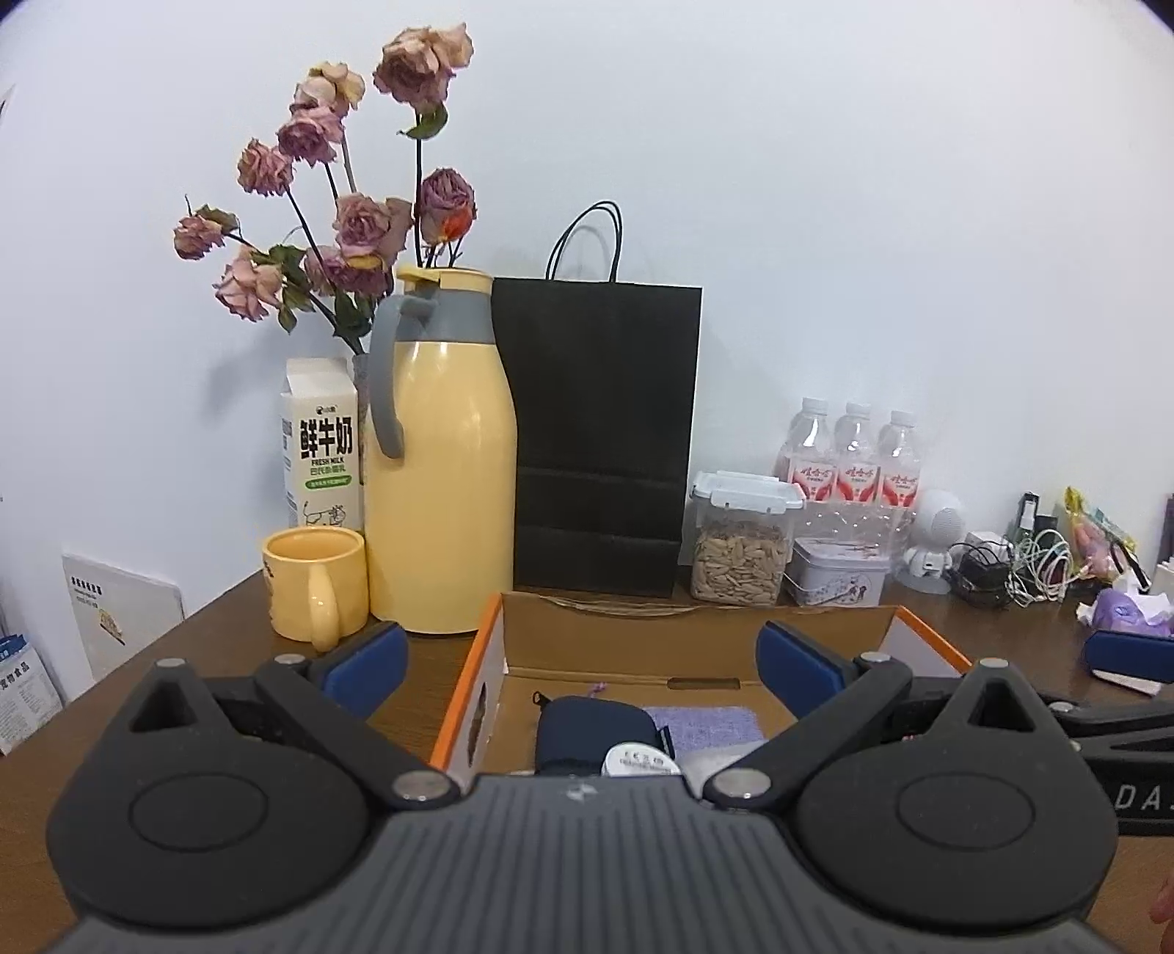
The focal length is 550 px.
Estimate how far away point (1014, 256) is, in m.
0.567
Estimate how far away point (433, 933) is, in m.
0.036
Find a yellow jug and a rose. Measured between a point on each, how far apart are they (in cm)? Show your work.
Yellow jug: pixel (442, 428), depth ≈ 42.4 cm
Rose: pixel (266, 170), depth ≈ 42.7 cm
Difference across the image ≈ 35.7 cm
Depth difference = 42.7 - 42.4 = 0.3 cm
Straight-line distance = √(difference across the image² + depth difference²) = √(35.7² + 0.3²) = 35.7 cm
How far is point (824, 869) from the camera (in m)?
0.043
